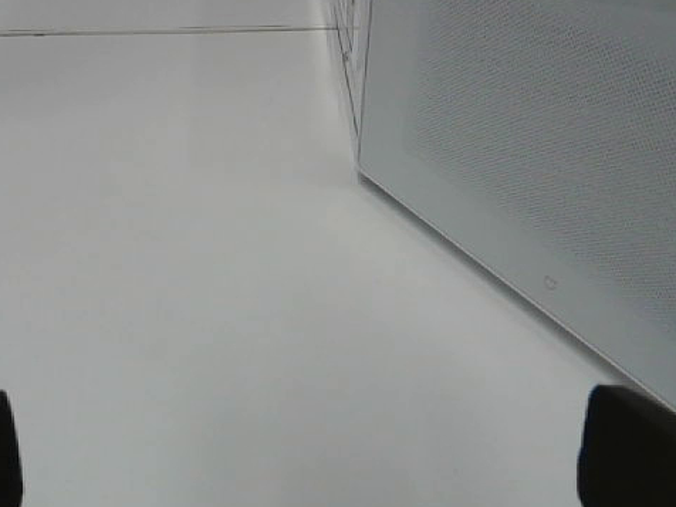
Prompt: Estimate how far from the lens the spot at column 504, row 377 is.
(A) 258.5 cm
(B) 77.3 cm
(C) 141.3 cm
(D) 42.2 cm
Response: (D) 42.2 cm

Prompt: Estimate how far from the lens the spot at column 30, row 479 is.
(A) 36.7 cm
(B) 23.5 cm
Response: (A) 36.7 cm

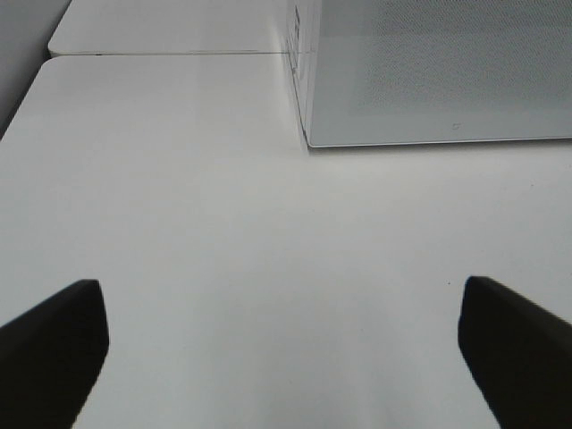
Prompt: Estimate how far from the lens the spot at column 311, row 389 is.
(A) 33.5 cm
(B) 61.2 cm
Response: (A) 33.5 cm

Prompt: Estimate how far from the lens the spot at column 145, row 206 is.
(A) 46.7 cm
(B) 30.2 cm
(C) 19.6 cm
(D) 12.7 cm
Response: (A) 46.7 cm

